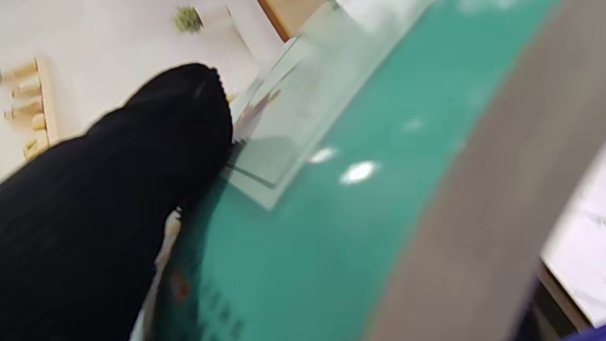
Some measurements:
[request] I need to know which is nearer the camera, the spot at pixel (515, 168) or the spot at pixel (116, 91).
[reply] spot at pixel (515, 168)
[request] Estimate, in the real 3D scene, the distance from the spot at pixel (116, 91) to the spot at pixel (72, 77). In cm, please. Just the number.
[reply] 12.0
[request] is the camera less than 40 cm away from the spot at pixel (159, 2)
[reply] No.
